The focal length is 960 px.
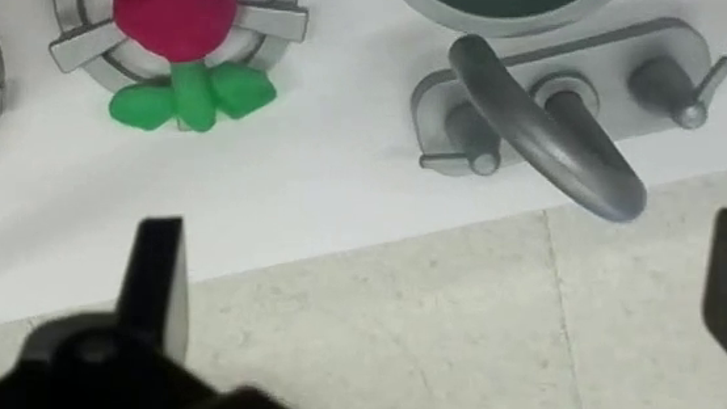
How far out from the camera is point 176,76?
493 mm

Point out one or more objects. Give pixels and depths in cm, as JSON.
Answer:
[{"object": "worktop", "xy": [319, 186], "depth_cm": 56.8}, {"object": "grey burner", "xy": [268, 20], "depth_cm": 49.7}]

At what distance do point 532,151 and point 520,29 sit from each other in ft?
0.636

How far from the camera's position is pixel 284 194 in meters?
0.570

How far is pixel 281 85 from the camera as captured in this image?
21.22 inches

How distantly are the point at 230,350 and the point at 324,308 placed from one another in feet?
0.446

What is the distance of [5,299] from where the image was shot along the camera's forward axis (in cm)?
59.5

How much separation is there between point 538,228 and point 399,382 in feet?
0.882

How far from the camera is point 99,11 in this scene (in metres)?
0.511

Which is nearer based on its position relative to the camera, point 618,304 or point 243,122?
point 243,122

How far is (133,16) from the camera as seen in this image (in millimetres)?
458

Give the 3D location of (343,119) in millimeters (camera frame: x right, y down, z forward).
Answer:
(-12, -49, 551)

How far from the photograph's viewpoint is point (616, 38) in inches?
20.58

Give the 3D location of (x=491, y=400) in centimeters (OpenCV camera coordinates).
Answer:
(15.7, 24.4, 123.9)

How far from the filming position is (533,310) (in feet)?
3.860

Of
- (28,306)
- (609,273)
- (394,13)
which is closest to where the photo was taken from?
(394,13)

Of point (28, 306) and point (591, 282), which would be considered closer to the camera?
point (28, 306)

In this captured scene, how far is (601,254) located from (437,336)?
21.7 cm
